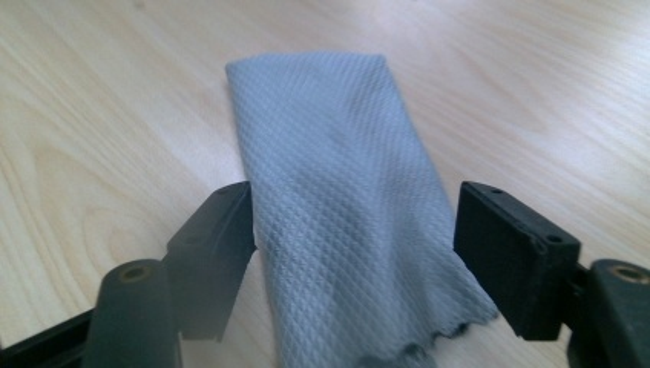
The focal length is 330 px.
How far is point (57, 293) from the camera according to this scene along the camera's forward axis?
0.11 m

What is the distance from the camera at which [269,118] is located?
0.441ft

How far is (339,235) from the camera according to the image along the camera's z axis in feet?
0.34

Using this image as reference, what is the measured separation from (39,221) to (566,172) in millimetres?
213

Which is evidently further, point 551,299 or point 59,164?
point 59,164

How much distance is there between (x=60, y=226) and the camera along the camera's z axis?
11.8 cm

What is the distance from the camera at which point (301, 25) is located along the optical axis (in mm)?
184

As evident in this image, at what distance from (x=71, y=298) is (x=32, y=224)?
1.31 inches

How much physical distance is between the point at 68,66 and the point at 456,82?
18.9cm

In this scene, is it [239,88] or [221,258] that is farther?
[239,88]

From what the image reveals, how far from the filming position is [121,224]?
0.12 m

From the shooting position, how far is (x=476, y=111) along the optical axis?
0.530 feet

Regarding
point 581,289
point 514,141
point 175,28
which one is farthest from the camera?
point 175,28

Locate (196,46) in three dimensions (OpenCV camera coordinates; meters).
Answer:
(-0.065, -0.070, 0.169)

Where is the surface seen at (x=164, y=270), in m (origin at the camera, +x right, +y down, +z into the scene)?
(-0.030, 0.016, 0.062)

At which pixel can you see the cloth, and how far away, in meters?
(345, 201), 0.109 meters

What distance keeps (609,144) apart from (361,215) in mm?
137

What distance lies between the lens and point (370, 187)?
112mm
